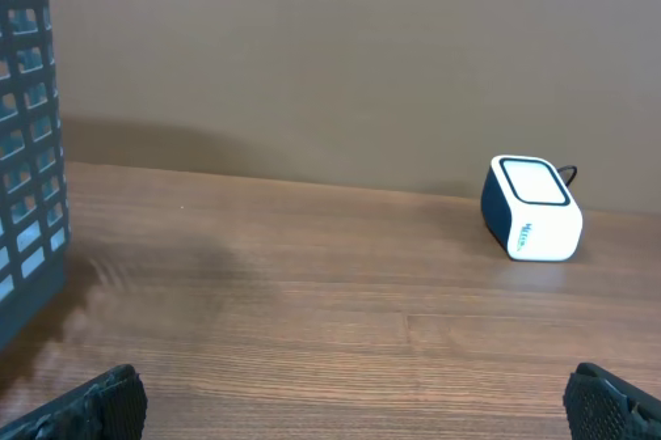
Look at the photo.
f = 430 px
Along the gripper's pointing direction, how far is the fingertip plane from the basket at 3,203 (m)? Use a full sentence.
Depth-wise, along the approach, the basket at 3,203 lies in front of the fingers by 0.19 metres.

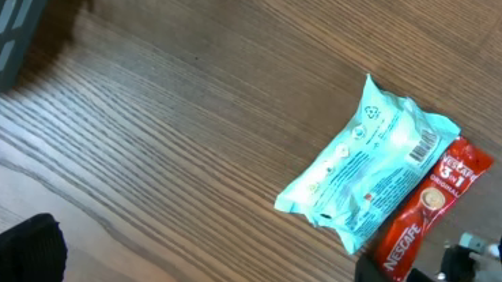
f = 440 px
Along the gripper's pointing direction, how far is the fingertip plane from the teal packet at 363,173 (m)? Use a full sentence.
Depth-wise, along the approach, the teal packet at 363,173 lies in front of the fingers by 0.19 metres.

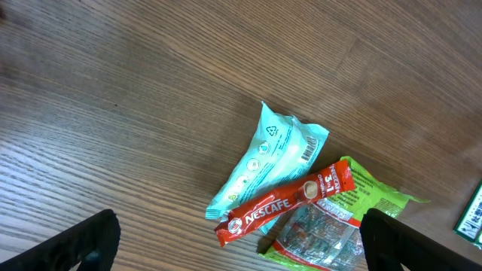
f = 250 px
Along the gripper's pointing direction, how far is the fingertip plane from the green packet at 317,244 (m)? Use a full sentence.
Depth-wise, along the approach, the green packet at 317,244 lies in front of the fingers by 0.13 metres.

